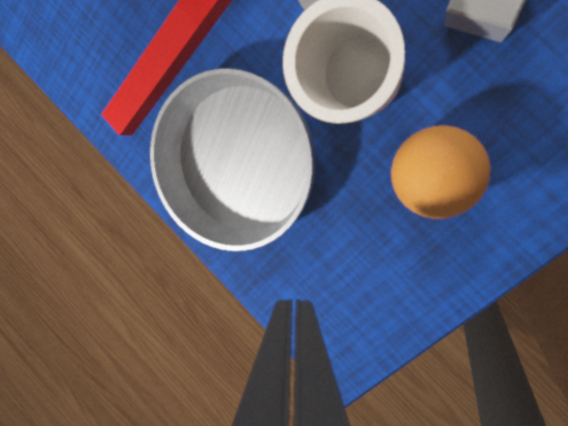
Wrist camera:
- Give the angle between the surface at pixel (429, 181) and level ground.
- Approx. 11°.
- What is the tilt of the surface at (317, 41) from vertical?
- Approx. 4°.
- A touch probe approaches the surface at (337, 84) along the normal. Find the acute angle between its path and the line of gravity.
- Approx. 0°.
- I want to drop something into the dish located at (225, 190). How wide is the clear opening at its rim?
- Approx. 2.9 inches.
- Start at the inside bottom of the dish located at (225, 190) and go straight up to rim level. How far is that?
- Approx. 0.6 inches.
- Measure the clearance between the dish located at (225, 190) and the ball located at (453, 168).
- Approx. 1.2 inches.
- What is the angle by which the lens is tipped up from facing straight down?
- Approx. 24°.
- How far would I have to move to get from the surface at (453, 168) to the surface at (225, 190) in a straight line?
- Approx. 4.1 inches.
